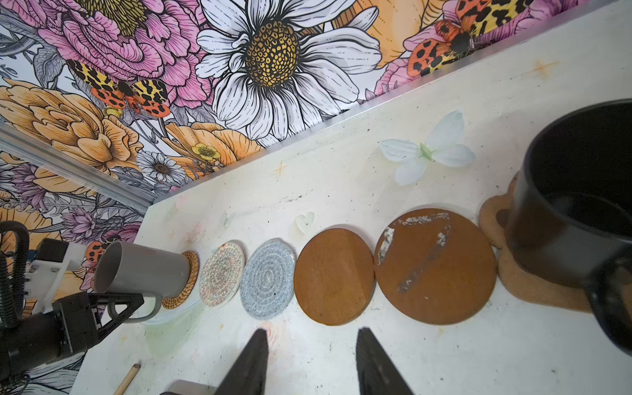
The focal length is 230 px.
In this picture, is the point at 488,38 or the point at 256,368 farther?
the point at 488,38

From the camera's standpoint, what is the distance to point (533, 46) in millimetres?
296

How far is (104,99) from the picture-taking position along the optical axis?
0.449m

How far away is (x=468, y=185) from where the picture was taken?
0.839 feet

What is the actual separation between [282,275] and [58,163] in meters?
0.695

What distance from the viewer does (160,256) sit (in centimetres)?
38.8

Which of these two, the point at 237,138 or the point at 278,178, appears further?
the point at 237,138

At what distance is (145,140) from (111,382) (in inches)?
18.65

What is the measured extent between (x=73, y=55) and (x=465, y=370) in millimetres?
665

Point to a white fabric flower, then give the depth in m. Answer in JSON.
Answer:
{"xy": [428, 154], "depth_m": 0.298}

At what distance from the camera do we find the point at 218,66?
0.388 metres

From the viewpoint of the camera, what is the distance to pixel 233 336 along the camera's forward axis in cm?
31.7

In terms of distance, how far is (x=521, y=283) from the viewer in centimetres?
19.2

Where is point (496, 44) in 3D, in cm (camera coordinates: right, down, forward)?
(25.5, -20.1, 34.1)

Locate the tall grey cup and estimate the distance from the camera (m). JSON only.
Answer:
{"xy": [143, 267], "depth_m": 0.360}

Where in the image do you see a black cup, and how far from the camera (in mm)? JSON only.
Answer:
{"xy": [572, 234], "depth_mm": 124}

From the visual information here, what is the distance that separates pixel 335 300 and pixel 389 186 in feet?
0.500

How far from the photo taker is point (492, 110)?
28.3cm

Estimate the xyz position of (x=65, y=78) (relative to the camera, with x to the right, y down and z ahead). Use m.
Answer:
(-0.454, -0.202, 0.416)

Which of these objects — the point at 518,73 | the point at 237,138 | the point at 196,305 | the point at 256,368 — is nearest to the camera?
the point at 256,368
